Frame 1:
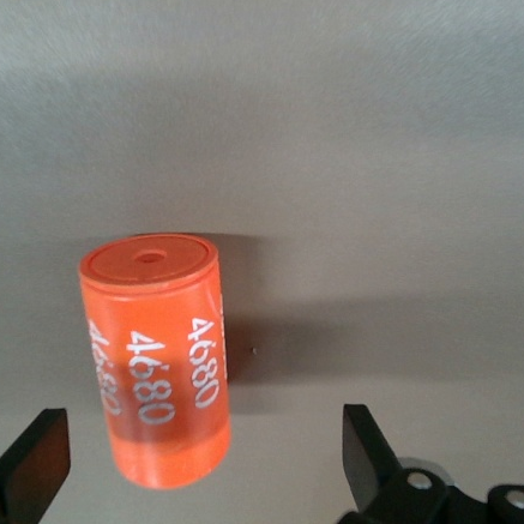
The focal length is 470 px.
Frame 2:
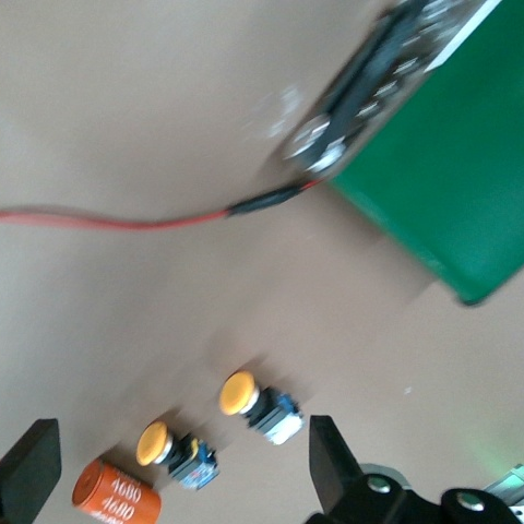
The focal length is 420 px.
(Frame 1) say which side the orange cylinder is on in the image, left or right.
left

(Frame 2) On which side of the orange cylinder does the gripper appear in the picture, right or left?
right

